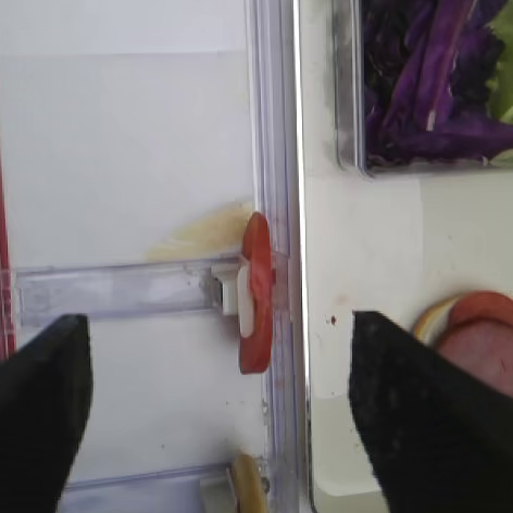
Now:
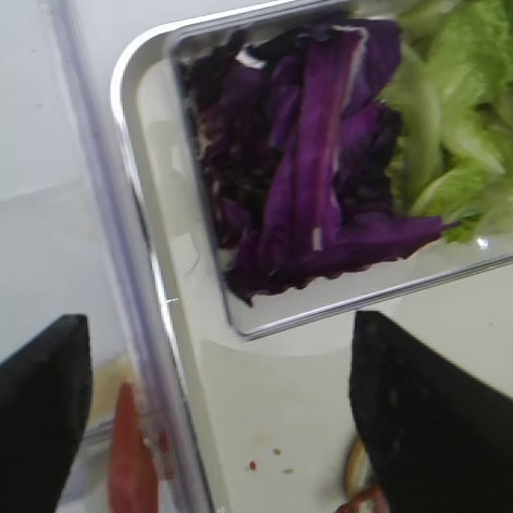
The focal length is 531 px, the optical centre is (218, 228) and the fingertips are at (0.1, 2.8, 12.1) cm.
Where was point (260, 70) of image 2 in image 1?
out of view
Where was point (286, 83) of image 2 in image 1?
out of view
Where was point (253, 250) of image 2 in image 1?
[379, 122]
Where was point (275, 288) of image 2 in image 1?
[389, 158]
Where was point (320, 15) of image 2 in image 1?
out of view
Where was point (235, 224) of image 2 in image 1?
[368, 100]
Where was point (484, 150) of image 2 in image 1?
out of view
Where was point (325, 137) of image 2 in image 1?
[451, 40]
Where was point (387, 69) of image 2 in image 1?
[496, 5]
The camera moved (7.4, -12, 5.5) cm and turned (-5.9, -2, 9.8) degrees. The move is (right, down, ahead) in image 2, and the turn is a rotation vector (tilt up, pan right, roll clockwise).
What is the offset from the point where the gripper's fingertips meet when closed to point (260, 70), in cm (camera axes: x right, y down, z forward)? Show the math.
Match in image 1: out of view, so can't triangulate
Depth ≈ 23.9 cm
Right of the camera = (x − centre x) × depth / focal length = (260 − 218) × 23.9 / 531 = 1.9 cm
Down from the camera = (y − centre y) × depth / focal length = (70 − 228) × 23.9 / 531 = -7.1 cm
From the fingertips = (right, down, depth) − fingertips = (1.9, -7.1, 23.9) − (0.1, 2.8, 12.1) = (1.8, -9.9, 11.8) cm
Is that point where the fingertips would close? no
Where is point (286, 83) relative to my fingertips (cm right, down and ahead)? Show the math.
Match in image 1: out of view, so can't triangulate
Depth ≈ 24.1 cm
Right of the camera = (x − centre x) × depth / focal length = (286 − 218) × 24.1 / 531 = 3.1 cm
Down from the camera = (y − centre y) × depth / focal length = (83 − 228) × 24.1 / 531 = -6.6 cm
From the fingertips = (right, down, depth) − fingertips = (3.1, -6.6, 24.1) − (0.1, 2.8, 12.1) = (3.0, -9.4, 12.0) cm
Is that point where the fingertips would close? no
